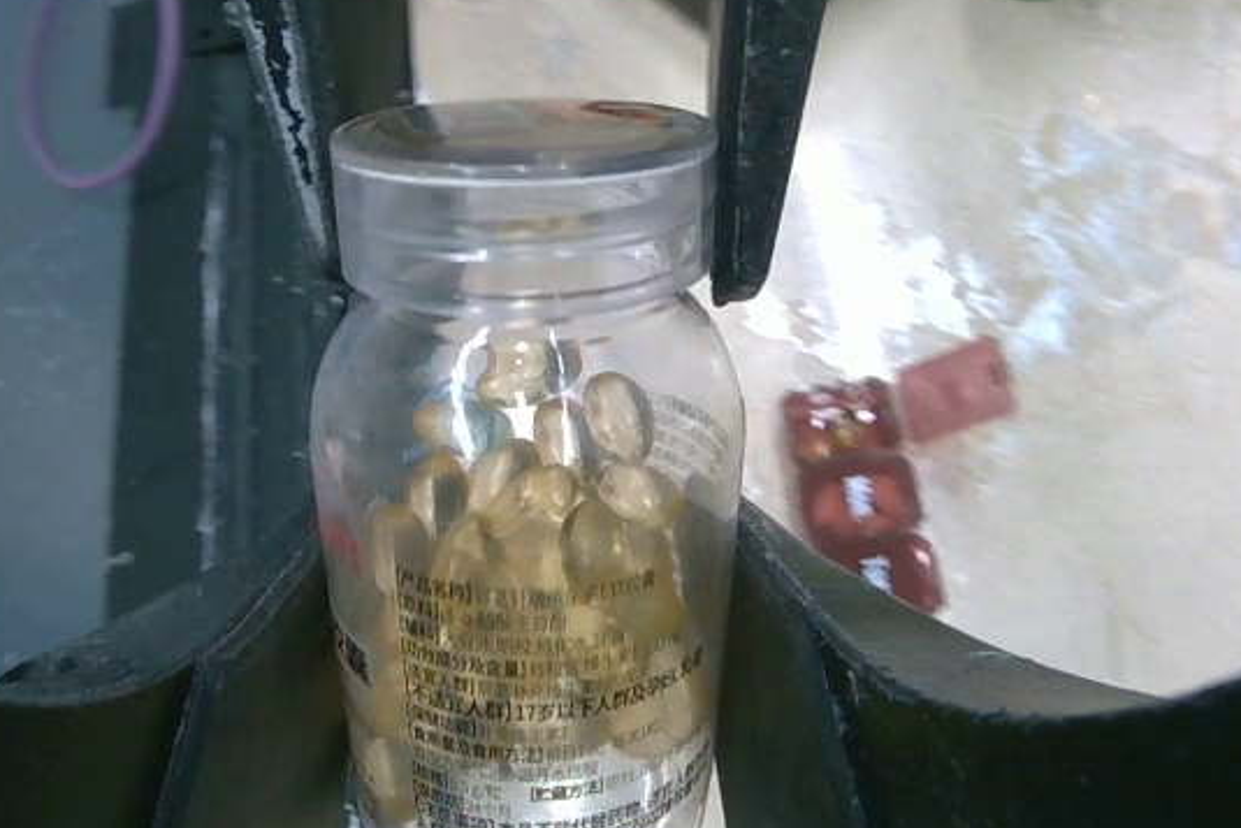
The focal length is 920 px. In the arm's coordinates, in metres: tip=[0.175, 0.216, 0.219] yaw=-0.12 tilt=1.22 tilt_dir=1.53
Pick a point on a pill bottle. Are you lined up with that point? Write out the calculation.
Pill bottle: at (527, 397)
Spot straight below the gripper: (534, 497)
Offset right in the picture: about 0.014 m
Offset up in the picture: about -0.005 m (measured in the arm's xy plane; from this camera angle, the point appears above the landing spot)
Picture right, in the arm's axes = (cos(yaw), sin(yaw)) = (cos(-0.12), sin(-0.12)) = (0.993, -0.120)
Picture up, in the arm's axes = (-sin(yaw), cos(yaw)) = (0.120, 0.993)
Move = offset right * picture right + offset up * picture up = 0.014 * (0.993, -0.120) + (-0.005) * (0.120, 0.993) = (0.013, -0.007) m
Goal = tip + move = (0.175, 0.216) + (0.013, -0.007) = (0.188, 0.209) m
Length of the move = sqrt(0.013^2 + (-0.007)^2) = 0.015 m
Lined up (within 0.02 m)? 0.015 < 0.02, so yes
